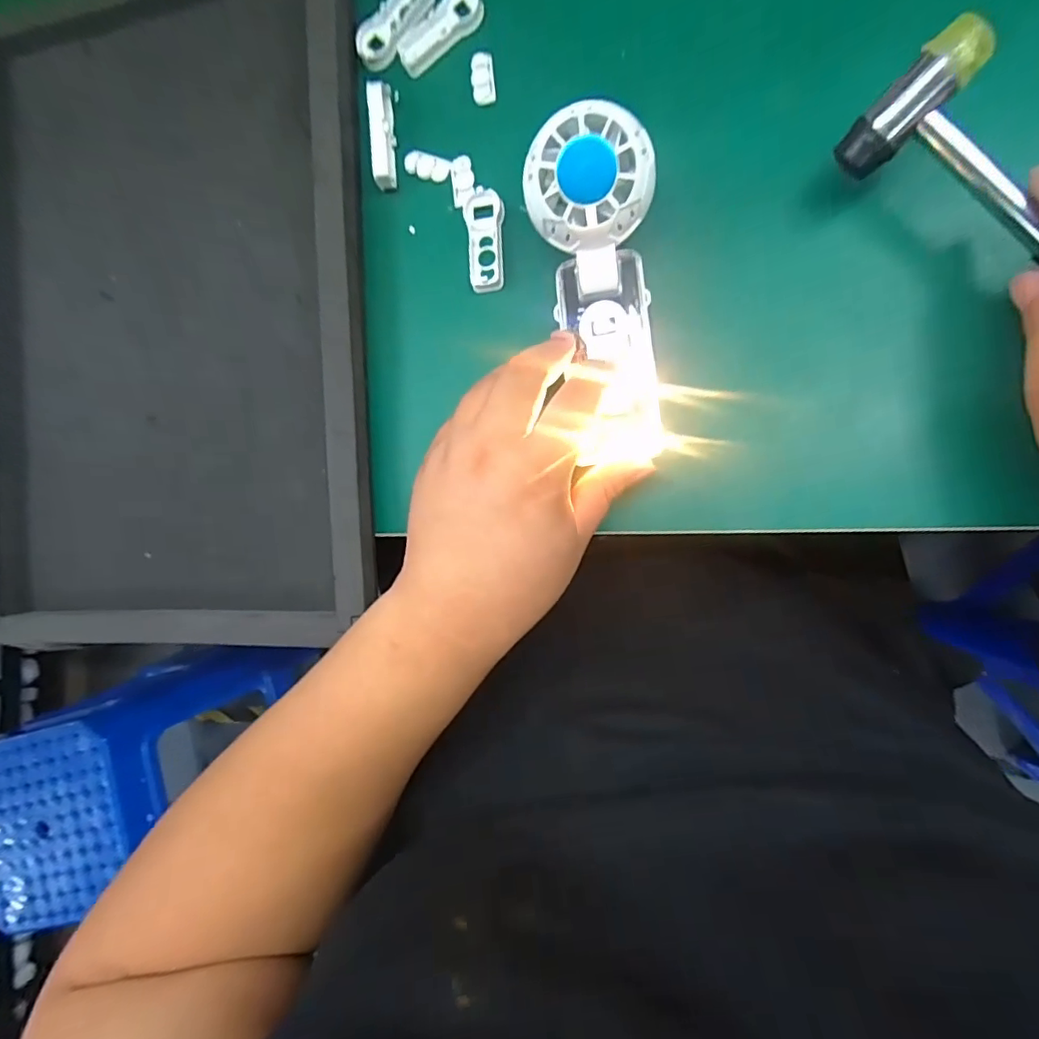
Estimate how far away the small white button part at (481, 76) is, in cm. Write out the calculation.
Opposite edges: (479, 51), (485, 106)
Physical span: about 3.3 cm
Span in the image = sqrt((485 - 479)^2 + (106 - 51)^2) = 55 px
Focal length: about 550 px
Distance = focal length * physical span / span in the image = 550 * 3.3 / 55 = 33.0 cm
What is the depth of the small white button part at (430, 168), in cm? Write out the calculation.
Opposite edges: (403, 160), (450, 174)
Physical span: about 3.0 cm
Span in the image = sqrt((450 - 403)^2 + (174 - 160)^2) = 49 px
Distance = focal length * physical span / span in the image = 550 * 3.0 / 49 = 33.7 cm
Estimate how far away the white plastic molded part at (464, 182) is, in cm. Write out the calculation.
Opposite edges: (456, 156), (463, 206)
Physical span: about 3.0 cm
Span in the image = sqrt((463 - 456)^2 + (206 - 156)^2) = 50 px
Distance = focal length * physical span / span in the image = 550 * 3.0 / 50 = 33.0 cm
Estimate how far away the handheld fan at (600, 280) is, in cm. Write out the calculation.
Opposite edges: (637, 119), (646, 454)
Physical span: about 17.0 cm
Span in the image = sqrt((646 - 637)^2 + (454 - 119)^2) = 335 px
Distance = focal length * physical span / span in the image = 550 * 17.0 / 335 = 27.9 cm
